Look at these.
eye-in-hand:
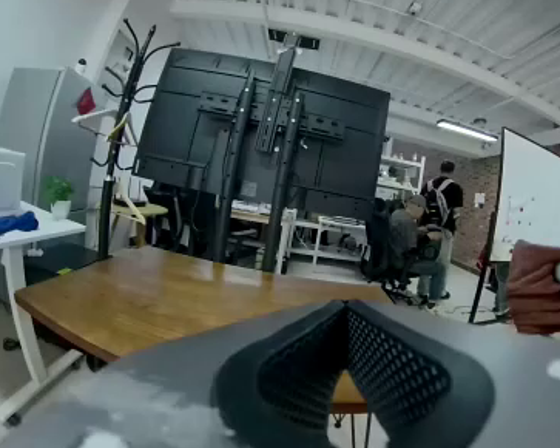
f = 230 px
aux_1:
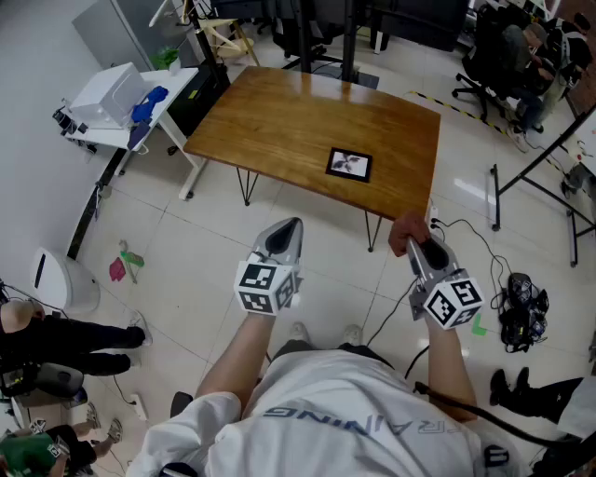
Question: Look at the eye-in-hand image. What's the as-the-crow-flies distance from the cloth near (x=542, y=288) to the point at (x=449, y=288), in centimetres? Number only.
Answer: 340

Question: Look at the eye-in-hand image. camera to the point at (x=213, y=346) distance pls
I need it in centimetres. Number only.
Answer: 8

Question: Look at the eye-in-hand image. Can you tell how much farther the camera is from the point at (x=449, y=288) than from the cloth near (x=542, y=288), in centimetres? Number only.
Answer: 256

